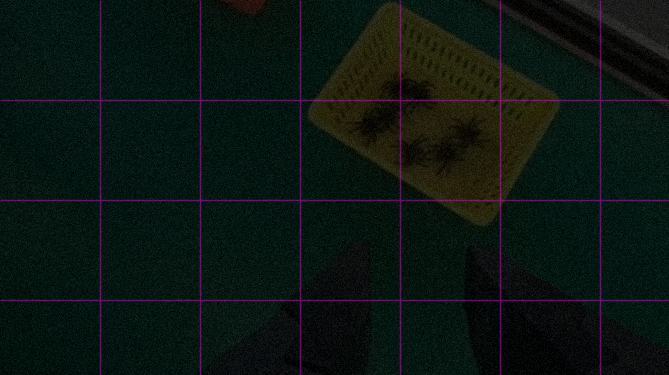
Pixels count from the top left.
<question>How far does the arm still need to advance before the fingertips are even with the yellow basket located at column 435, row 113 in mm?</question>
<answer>about 322 mm</answer>
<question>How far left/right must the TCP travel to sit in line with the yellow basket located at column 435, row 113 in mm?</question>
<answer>32 mm right</answer>
